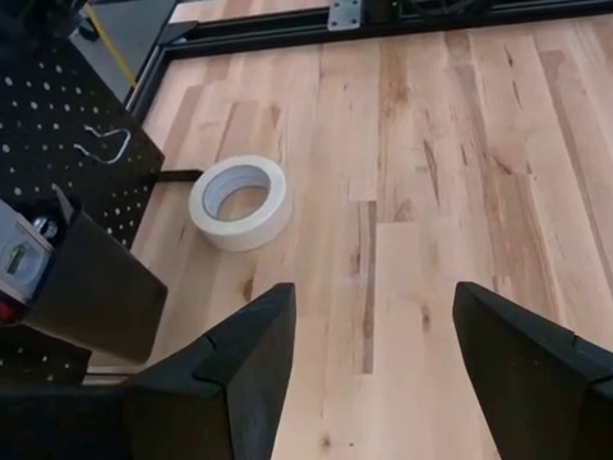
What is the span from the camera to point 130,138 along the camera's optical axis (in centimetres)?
50.2

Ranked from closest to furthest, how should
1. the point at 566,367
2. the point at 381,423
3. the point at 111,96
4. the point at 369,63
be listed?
1. the point at 566,367
2. the point at 381,423
3. the point at 111,96
4. the point at 369,63

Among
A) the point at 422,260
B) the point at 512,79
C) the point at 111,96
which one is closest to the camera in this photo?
the point at 422,260

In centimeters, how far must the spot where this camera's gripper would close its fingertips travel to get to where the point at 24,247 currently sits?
23.6

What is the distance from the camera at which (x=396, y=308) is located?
40.1 cm

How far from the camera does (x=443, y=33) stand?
0.618m

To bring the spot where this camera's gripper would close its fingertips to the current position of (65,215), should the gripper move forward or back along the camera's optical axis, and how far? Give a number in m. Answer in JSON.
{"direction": "forward", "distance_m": 0.193}

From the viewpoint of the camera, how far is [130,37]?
2.384 metres

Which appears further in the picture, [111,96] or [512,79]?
[512,79]

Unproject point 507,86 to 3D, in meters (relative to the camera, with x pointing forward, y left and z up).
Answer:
(0.531, -0.269, 0.192)

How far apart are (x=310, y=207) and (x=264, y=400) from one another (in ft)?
1.373

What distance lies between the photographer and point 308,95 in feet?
1.986

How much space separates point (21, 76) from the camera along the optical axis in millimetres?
375

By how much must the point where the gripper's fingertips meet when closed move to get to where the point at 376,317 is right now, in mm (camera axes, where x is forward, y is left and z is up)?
(293, -49, -66)

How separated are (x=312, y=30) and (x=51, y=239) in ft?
1.732

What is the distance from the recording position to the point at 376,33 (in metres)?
0.644

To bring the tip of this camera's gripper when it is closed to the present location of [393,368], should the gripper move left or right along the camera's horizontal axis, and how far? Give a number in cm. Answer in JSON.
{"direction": "right", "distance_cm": 6.0}

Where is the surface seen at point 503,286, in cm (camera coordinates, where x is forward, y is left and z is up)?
(38.7, -19.3, -5.6)

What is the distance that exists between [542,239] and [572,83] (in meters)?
0.250

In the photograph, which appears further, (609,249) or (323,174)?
(323,174)

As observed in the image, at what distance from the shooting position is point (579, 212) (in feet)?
1.346

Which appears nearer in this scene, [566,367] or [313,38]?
[566,367]

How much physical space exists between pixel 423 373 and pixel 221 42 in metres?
0.605

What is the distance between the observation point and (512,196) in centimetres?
43.9

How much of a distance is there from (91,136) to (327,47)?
0.384 m

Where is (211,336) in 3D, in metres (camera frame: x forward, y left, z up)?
(0.076, 0.017, -0.019)

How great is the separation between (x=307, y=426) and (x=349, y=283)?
14.2 cm
